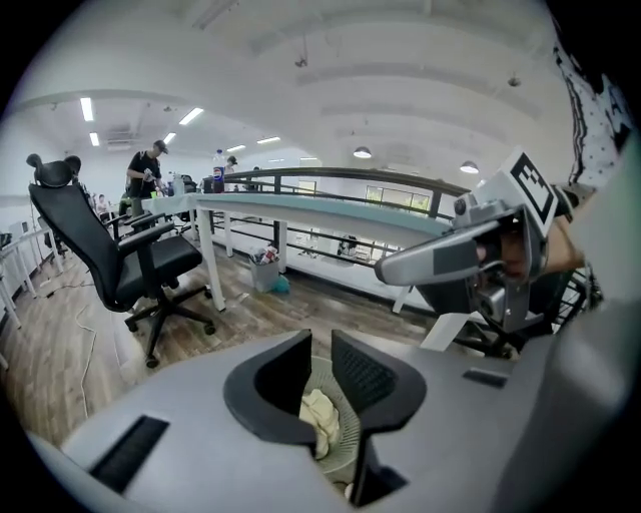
range to the white desk located at 207,244: 28 inches
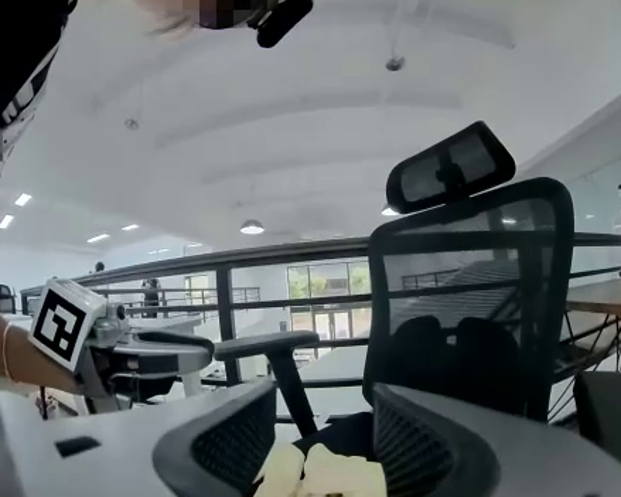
range to the spot at pixel 207,238: 214 inches
